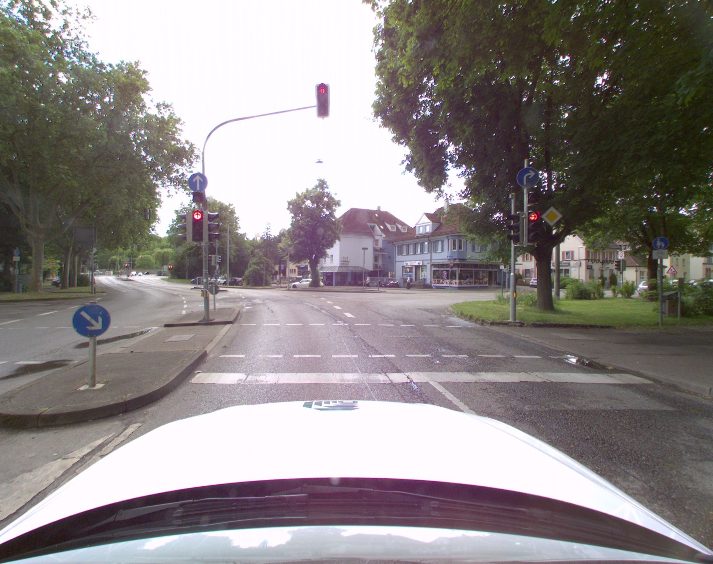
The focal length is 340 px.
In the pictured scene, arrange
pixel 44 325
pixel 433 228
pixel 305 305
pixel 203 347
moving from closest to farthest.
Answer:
1. pixel 203 347
2. pixel 44 325
3. pixel 305 305
4. pixel 433 228

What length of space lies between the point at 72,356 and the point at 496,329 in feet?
34.2

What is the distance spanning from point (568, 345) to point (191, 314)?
1157cm

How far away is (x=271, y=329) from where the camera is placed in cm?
928

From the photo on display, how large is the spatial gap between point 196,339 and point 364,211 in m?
58.9

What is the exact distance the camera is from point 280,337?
7.93 metres

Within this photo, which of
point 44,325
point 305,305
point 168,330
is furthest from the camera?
point 305,305

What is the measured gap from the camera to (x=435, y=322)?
11501 mm

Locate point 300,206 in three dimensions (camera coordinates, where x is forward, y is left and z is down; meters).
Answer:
(36.91, 6.44, -8.29)

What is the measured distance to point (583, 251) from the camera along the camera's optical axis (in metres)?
53.3

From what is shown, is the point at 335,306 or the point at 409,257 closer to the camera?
the point at 335,306

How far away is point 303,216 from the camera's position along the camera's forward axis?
33058 mm

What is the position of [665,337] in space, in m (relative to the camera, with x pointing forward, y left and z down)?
(9.66, -7.96, 1.41)

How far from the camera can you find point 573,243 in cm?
5440

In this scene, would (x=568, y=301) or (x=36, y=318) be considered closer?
(x=36, y=318)

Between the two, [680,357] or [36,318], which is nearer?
[680,357]

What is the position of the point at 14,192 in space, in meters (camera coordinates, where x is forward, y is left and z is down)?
(21.78, 24.52, -6.28)

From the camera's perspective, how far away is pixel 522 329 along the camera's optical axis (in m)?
10.1

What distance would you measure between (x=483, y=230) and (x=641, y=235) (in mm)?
17356

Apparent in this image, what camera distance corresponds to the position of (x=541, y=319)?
11424mm

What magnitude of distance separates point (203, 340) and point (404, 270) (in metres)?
48.2

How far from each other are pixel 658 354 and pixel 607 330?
3.89 meters

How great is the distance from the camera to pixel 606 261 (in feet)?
181
